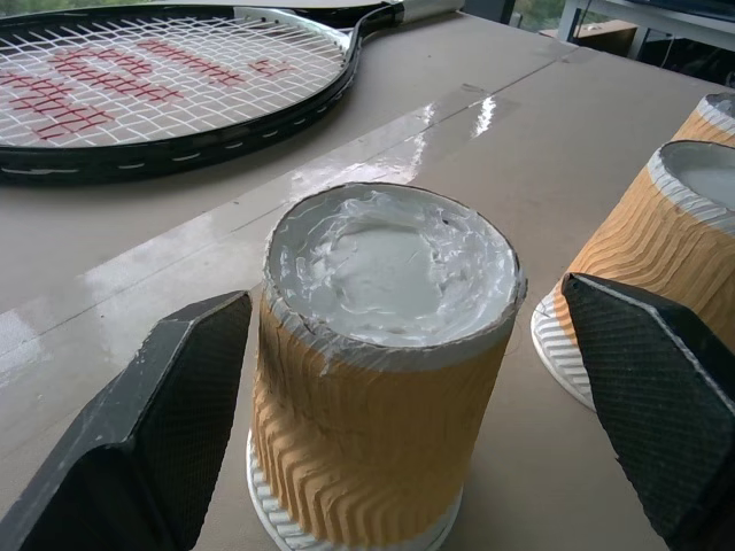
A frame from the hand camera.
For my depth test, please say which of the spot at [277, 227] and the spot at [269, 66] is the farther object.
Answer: The spot at [269, 66].
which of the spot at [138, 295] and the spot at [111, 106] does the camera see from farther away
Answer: The spot at [111, 106].
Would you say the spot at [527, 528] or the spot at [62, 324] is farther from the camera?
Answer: The spot at [62, 324].
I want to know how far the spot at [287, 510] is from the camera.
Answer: Around 10.6 cm.
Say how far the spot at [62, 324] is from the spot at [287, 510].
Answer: Around 11.6 cm.
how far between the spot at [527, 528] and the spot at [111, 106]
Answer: Around 31.4 cm.
